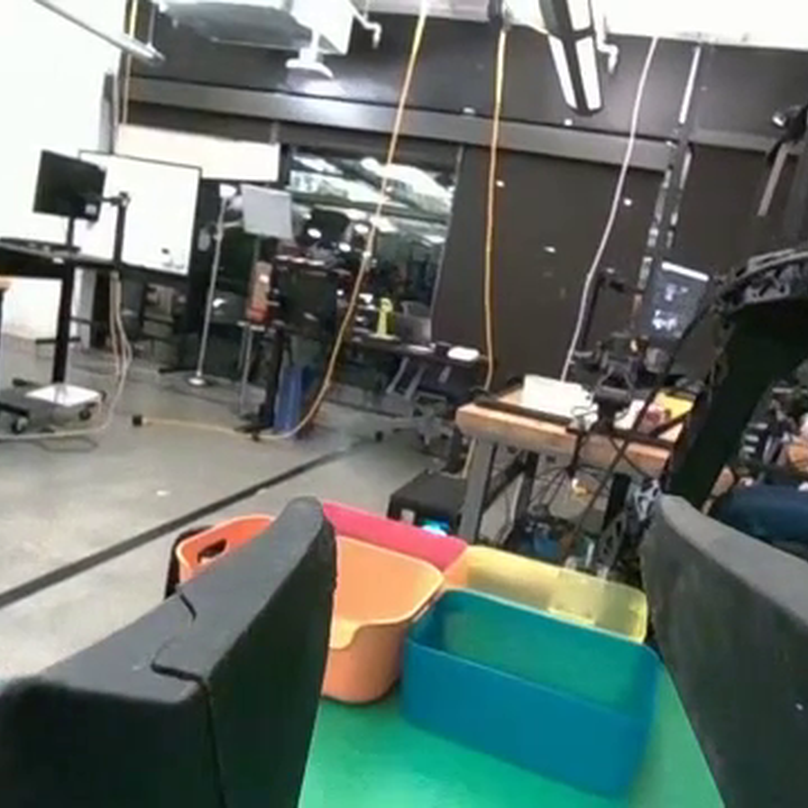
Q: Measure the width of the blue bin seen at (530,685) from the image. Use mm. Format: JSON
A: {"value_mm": 185}
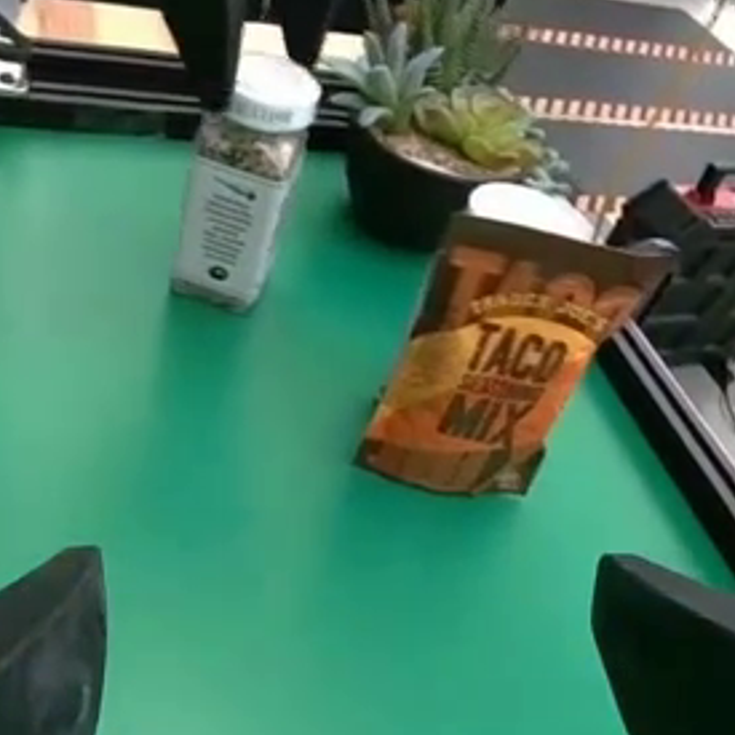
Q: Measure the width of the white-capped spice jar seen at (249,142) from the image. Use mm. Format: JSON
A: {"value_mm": 43}
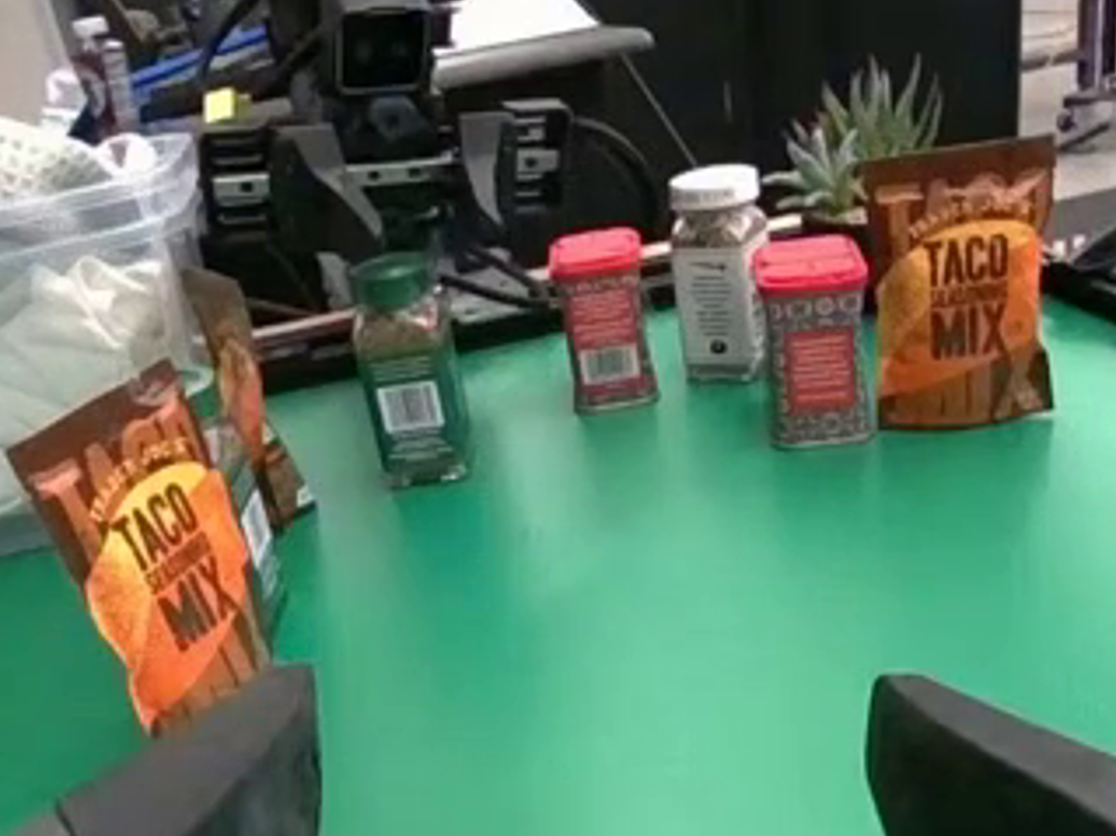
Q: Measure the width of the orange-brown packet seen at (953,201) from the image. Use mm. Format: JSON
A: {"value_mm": 67}
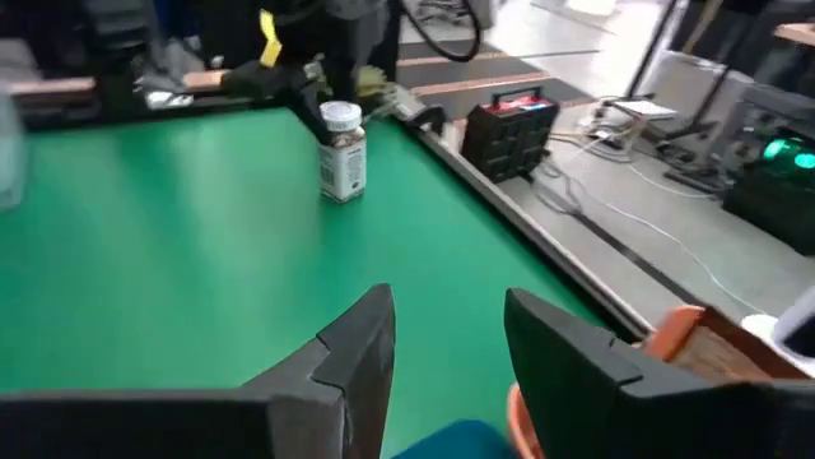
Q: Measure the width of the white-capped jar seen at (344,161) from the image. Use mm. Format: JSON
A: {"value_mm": 53}
